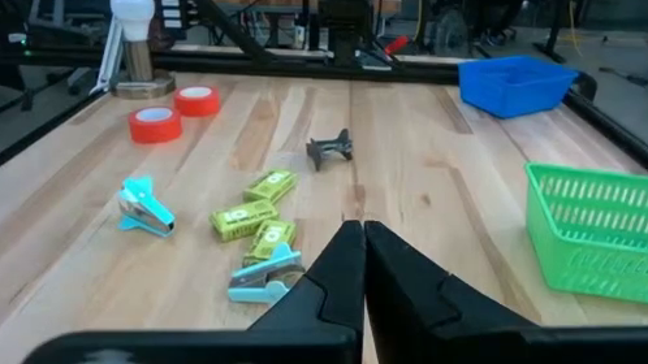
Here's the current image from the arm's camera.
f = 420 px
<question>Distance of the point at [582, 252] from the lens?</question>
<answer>288 millimetres</answer>
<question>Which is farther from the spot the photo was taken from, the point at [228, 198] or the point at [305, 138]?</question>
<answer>The point at [305, 138]</answer>
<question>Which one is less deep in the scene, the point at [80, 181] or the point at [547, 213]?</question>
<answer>The point at [547, 213]</answer>
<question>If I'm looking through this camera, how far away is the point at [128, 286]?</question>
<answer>309 millimetres</answer>
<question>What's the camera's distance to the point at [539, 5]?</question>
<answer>4191 millimetres</answer>
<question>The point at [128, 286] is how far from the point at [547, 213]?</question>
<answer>311 millimetres</answer>
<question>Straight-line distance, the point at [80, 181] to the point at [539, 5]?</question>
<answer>4822 millimetres</answer>
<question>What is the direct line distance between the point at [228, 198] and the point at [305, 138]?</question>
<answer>153 millimetres</answer>
